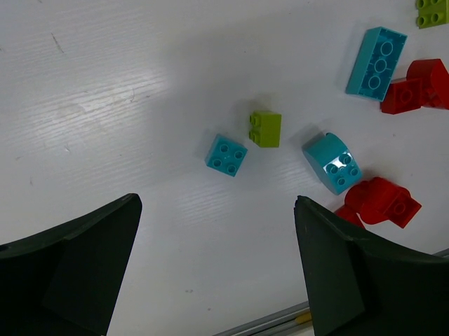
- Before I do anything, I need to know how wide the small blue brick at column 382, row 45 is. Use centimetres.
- 3.7 cm wide.
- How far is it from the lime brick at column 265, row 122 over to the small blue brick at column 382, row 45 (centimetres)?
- Best guess: 13.5 cm.
